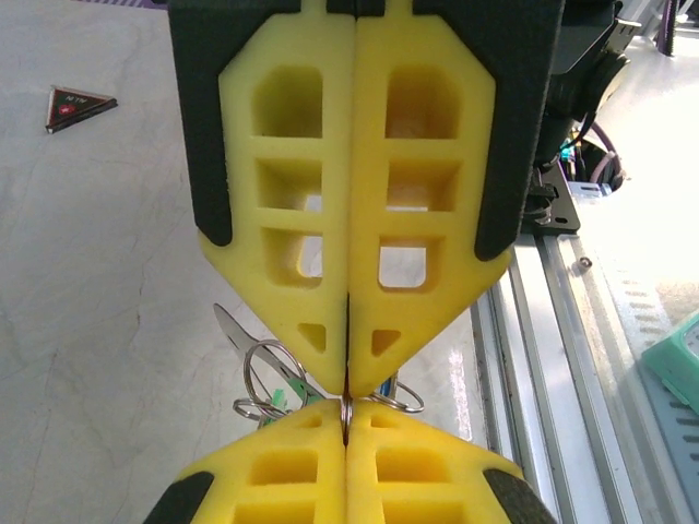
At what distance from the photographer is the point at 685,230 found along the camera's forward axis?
38.5 cm

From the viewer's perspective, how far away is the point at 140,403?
0.857ft

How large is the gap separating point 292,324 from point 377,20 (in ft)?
0.16

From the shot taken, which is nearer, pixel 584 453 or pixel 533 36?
pixel 533 36

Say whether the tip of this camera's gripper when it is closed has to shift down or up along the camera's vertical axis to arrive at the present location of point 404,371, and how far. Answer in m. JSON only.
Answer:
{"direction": "down", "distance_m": 0.037}

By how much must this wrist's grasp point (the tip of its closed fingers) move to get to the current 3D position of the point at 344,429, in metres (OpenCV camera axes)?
(-0.001, -0.005, -0.015)

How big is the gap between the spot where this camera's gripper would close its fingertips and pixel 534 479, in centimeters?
21.6

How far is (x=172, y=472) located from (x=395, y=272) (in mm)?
200

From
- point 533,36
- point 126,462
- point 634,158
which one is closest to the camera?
point 533,36

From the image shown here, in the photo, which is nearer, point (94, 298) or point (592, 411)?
point (592, 411)

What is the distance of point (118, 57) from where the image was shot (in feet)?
1.58

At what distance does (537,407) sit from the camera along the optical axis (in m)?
0.28

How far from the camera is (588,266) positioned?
347mm

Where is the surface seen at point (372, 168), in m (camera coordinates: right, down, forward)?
(0.004, -0.014, 0.064)

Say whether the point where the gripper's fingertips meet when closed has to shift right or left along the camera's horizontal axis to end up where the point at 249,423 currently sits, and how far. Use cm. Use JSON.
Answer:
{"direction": "left", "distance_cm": 5.8}

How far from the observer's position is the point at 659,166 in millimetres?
438

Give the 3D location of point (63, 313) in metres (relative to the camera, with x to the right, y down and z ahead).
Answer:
(-0.192, 0.035, 0.292)

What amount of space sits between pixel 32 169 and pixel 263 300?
0.40 meters

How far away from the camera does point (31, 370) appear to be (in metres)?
0.27

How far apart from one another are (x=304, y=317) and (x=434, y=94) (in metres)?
0.04

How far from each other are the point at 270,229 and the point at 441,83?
36mm

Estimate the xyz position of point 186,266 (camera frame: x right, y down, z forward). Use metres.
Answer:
(-0.118, 0.003, 0.323)

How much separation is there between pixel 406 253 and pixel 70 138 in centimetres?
32.9

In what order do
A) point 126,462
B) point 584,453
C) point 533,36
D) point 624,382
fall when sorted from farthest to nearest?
point 624,382
point 584,453
point 126,462
point 533,36

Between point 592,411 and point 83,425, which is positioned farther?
point 592,411

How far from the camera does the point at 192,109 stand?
0.07 m

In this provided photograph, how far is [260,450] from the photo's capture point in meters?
0.07
